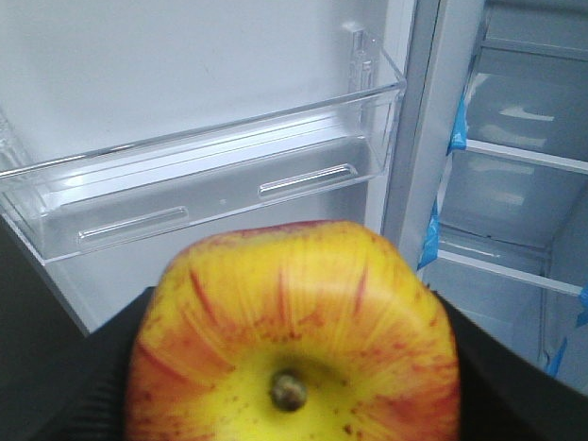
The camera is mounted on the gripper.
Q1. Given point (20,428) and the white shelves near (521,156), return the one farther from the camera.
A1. The white shelves near (521,156).

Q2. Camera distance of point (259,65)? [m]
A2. About 0.360 metres.

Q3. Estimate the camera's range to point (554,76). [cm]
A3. About 87.4 centimetres.

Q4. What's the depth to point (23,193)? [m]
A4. About 0.330 metres.

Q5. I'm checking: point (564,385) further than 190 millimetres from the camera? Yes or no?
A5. No.

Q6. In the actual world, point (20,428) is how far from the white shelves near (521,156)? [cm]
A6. About 68.1 centimetres.

